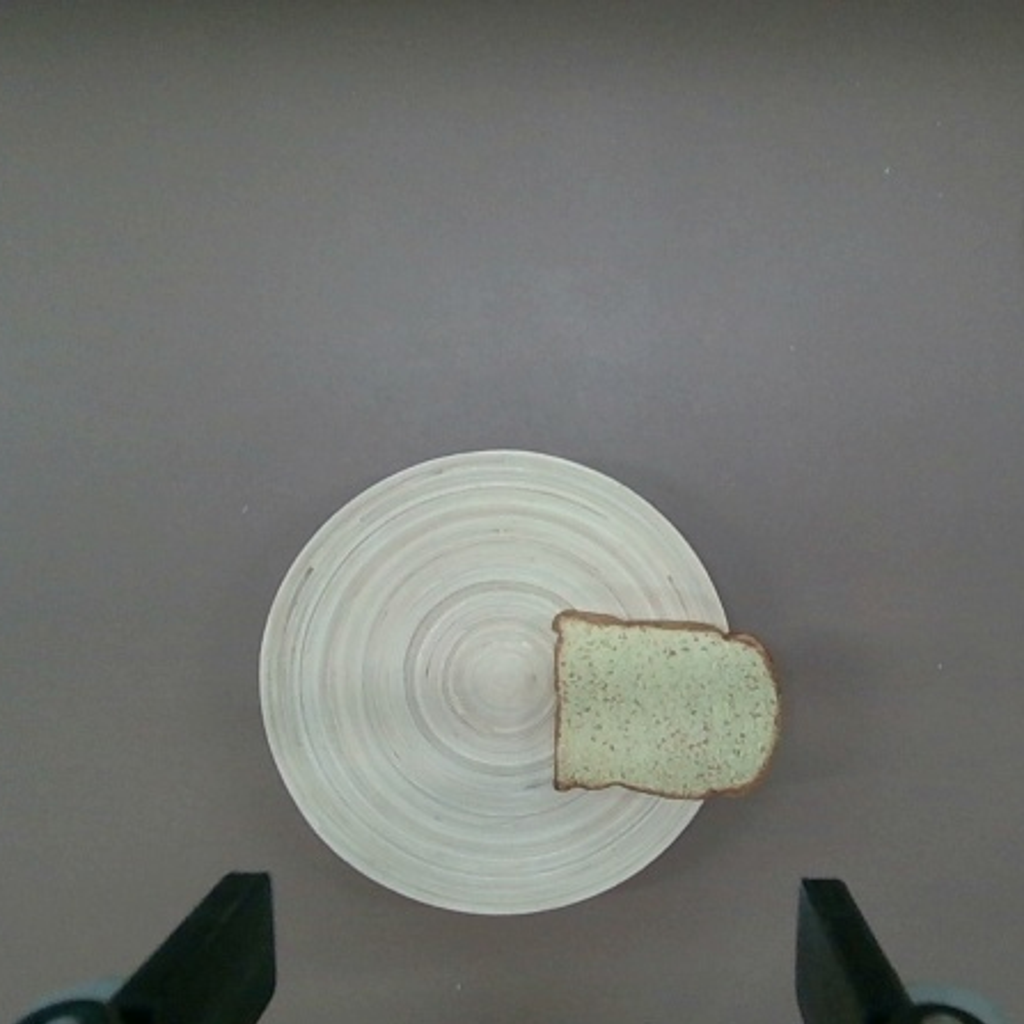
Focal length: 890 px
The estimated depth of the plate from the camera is twenty-three inches.
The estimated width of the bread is six inches.
